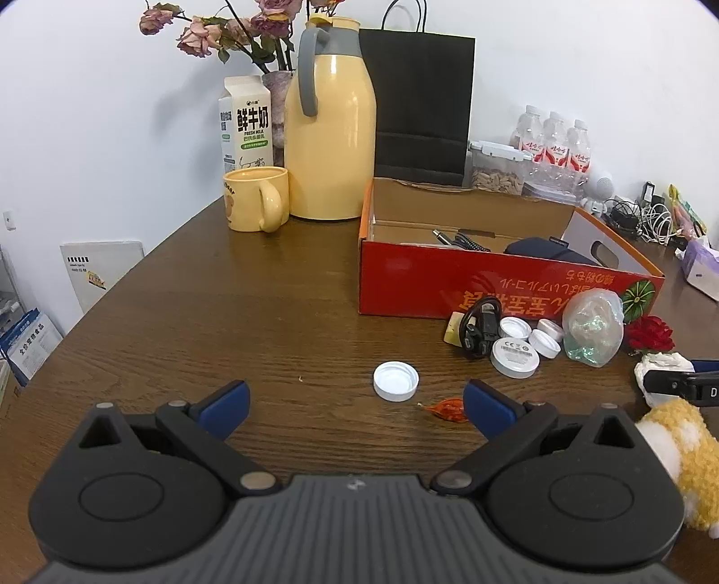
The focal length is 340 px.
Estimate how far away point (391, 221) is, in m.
0.475
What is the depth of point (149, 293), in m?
0.314
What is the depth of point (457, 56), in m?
0.450
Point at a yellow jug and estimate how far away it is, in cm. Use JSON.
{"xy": [330, 106], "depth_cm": 40.0}
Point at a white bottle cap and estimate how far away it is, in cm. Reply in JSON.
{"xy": [395, 378], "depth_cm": 22.1}
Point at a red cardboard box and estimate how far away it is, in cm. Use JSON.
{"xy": [410, 274], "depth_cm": 26.6}
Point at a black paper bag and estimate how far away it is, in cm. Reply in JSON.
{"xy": [420, 73], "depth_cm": 48.3}
